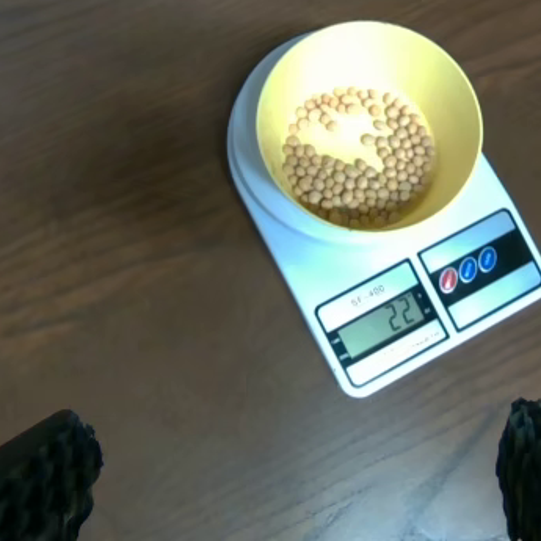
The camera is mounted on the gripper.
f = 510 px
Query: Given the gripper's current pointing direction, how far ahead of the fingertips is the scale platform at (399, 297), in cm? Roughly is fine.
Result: 20 centimetres
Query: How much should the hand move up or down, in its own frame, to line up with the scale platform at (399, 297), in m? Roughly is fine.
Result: 0.09 metres down
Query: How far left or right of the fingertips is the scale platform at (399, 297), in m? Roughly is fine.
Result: 0.06 metres right
